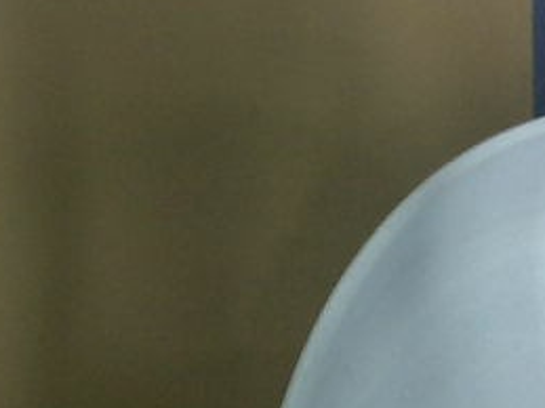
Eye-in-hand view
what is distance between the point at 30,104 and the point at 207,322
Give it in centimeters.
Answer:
Straight line: 6.5 centimeters.
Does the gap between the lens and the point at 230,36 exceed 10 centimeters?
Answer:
Yes
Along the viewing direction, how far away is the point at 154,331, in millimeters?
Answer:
About 225 millimeters.
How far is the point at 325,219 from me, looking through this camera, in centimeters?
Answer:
24.8 centimeters.
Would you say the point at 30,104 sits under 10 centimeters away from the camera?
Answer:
No
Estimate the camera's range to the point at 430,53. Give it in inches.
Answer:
Approximately 10.6 inches.
